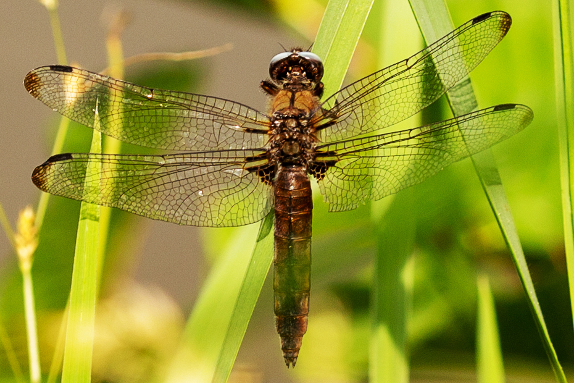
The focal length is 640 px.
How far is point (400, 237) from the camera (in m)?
0.08
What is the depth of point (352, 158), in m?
0.09
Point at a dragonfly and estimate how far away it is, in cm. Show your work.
Location: (276, 148)
Opposite edges: (35, 174), (531, 118)
Apparent span = sqrt((531 - 35)^2 + (174 - 118)^2) = 499 px
True span: about 7.0 cm
Distance = focal length * true span / apparent span = 640 * 7.0 / 499 = 9.0 cm
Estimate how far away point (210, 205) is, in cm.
9.2
